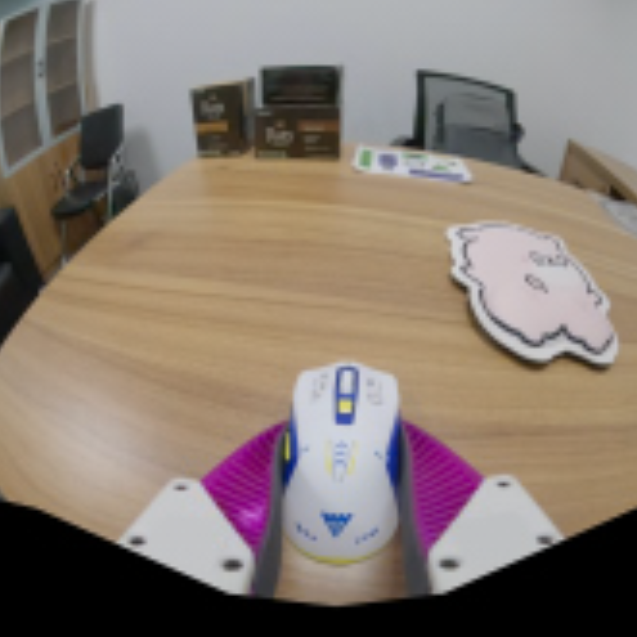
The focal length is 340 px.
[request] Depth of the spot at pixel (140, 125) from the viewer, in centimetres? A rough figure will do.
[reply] 172
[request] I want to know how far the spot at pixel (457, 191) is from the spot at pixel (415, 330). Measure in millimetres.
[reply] 313
